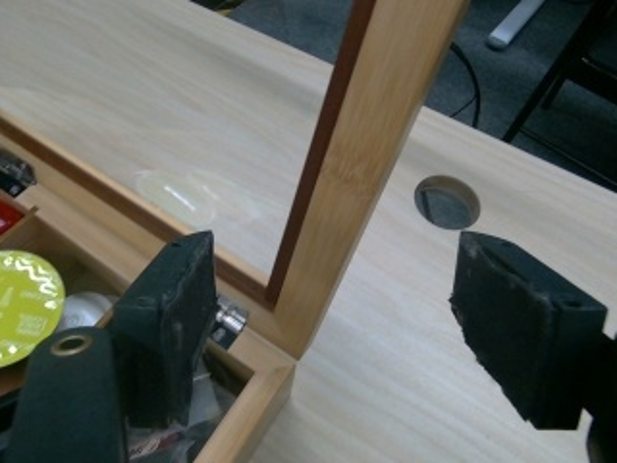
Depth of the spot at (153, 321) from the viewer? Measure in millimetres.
Estimated at 67 mm.
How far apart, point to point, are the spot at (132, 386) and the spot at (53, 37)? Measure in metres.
It's about 0.429 m.
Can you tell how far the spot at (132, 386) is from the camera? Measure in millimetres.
Somewhere near 70 mm.
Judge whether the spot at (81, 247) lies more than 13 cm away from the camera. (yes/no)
Yes
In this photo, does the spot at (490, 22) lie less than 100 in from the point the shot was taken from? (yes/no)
Yes
